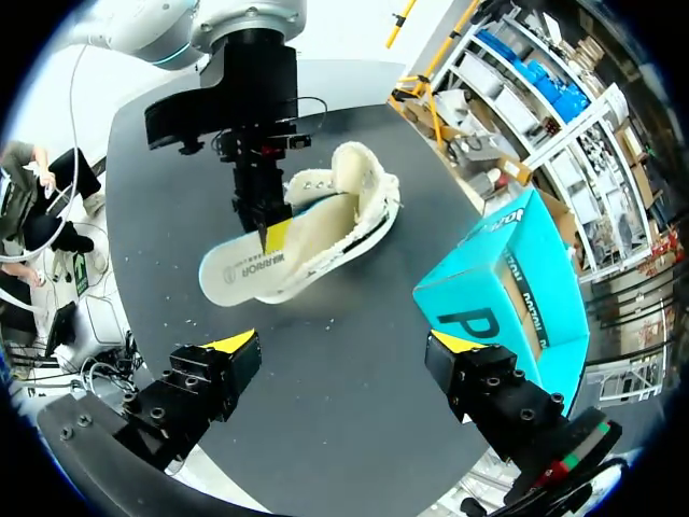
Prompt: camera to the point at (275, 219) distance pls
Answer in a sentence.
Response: The picture puts the point at (275, 219) at a depth of 17.8cm.

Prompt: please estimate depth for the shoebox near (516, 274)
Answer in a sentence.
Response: The distance between the lens and the shoebox near (516, 274) is 41.4cm.

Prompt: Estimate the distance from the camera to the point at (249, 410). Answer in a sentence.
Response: The point at (249, 410) has a depth from the camera of 21.9cm.

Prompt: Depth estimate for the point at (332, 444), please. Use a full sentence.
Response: The distance from the camera to the point at (332, 444) comes out to 23.1cm.

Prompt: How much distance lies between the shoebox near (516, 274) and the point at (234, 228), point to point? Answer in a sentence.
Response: The real-world distance between the shoebox near (516, 274) and the point at (234, 228) is approximately 56.5cm.

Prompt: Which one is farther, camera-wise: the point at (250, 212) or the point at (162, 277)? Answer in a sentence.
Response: Of the point at (250, 212) and the point at (162, 277), the more remote from the camera is the point at (162, 277).

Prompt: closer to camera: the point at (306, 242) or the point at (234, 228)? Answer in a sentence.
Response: The point at (306, 242) and the point at (234, 228) differ in depth, and the closer of them is the point at (306, 242).

